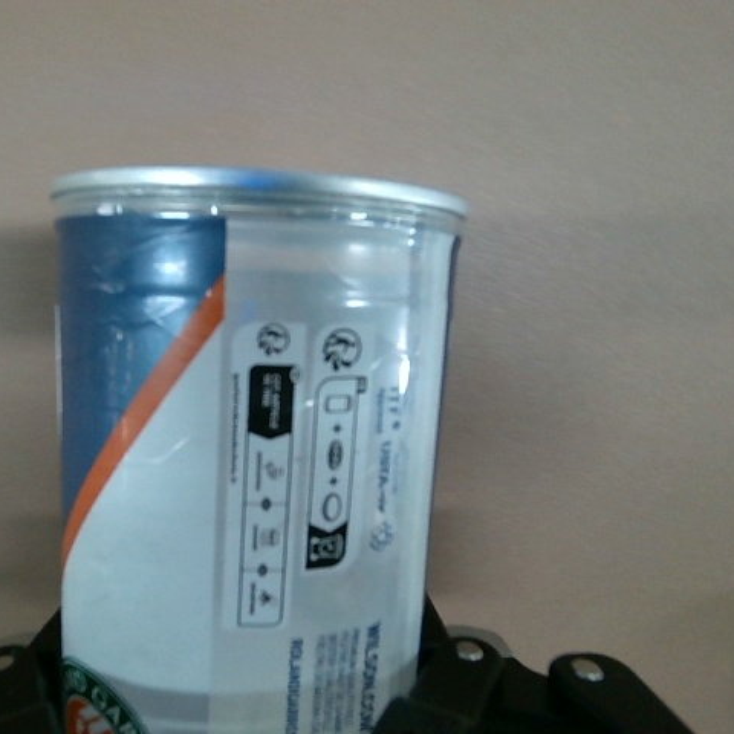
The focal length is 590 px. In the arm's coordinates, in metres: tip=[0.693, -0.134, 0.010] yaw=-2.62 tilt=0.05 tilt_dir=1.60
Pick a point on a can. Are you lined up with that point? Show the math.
Can: at (254, 317)
Spot straight below the gripper: (256, 558)
Error right in the image ~ 0.007 m
Error up in the image ~ 0.079 m
Image right, in the arm's axes = (cos(yaw), sin(yaw)) = (cos(-2.62), sin(-2.62)) = (-0.867, -0.498)
Image up, in the arm's axes = (-sin(yaw), cos(yaw)) = (0.498, -0.867)
Move = error right * image right + error up * image up = 0.007 * (-0.867, -0.498) + 0.079 * (0.498, -0.867) = (0.033, -0.072) m
New position = tip + move = (0.693, -0.134) + (0.033, -0.072) = (0.726, -0.206) m
Distance to move = sqrt(0.033**2 + (-0.072)**2) = 0.079 m
Lined up (within 0.02 m)? 0.079 >= 0.02, so no
